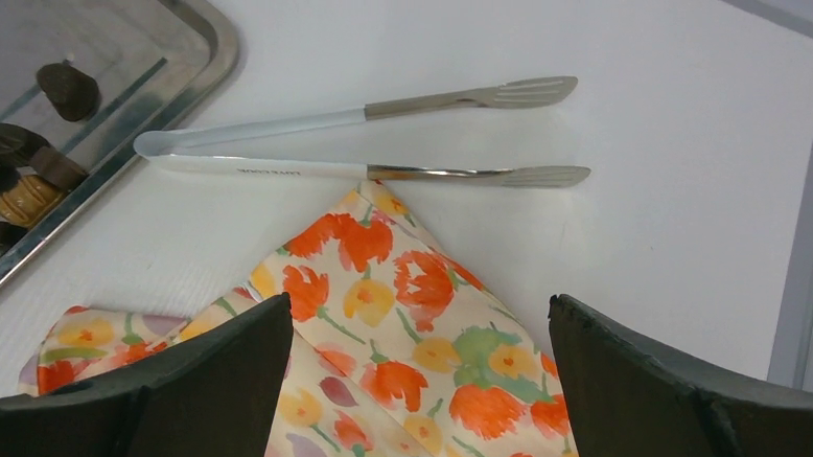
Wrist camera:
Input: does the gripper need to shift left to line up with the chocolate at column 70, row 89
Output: Yes.
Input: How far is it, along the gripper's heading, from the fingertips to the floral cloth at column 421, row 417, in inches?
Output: The floral cloth at column 421, row 417 is 0.5 inches ahead.
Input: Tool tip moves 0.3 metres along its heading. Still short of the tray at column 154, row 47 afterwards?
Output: No.
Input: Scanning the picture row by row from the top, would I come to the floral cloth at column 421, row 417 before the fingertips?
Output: No.
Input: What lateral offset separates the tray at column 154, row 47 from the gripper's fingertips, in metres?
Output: My estimate is 0.187 metres to the left.
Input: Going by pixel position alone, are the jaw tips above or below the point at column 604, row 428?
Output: In the image, the jaw tips are above the point at column 604, row 428.
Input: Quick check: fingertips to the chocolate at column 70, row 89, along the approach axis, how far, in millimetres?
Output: Estimated 182 millimetres.
